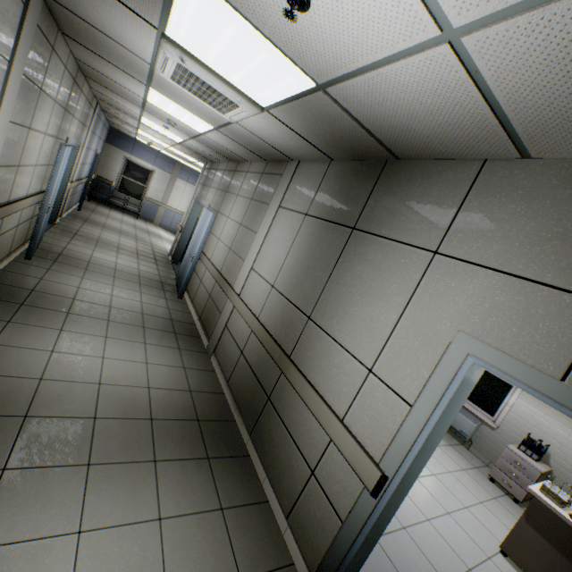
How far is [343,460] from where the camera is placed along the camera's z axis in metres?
2.17

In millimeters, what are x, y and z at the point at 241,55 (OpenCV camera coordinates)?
(-322, -1674, 2080)

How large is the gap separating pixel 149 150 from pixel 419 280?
48.7ft

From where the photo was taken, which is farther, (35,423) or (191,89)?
(191,89)

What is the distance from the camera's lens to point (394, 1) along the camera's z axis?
3.80ft

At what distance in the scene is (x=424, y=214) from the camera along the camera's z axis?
7.28ft

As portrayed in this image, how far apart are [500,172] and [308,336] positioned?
1993mm

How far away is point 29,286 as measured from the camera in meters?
4.21

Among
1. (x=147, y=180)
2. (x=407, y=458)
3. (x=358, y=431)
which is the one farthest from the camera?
(x=147, y=180)

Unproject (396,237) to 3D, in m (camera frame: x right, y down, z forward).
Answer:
(0.91, -0.40, 2.37)

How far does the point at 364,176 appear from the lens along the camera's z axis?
2900mm

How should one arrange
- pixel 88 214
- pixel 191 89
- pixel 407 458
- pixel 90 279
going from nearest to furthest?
pixel 407 458 < pixel 191 89 < pixel 90 279 < pixel 88 214

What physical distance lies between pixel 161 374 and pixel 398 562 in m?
3.17

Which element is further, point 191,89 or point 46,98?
point 46,98

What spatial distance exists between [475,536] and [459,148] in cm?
436

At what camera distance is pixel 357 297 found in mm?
2516

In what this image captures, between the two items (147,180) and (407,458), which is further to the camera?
(147,180)

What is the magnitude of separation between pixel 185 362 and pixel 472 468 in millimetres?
5251

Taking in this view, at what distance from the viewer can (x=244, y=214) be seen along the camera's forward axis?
5.20 m

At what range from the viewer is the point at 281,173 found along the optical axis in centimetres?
446

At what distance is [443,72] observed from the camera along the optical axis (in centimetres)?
139

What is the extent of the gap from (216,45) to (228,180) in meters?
4.62

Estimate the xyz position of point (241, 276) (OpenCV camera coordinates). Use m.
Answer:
(-0.69, -0.15, 4.48)
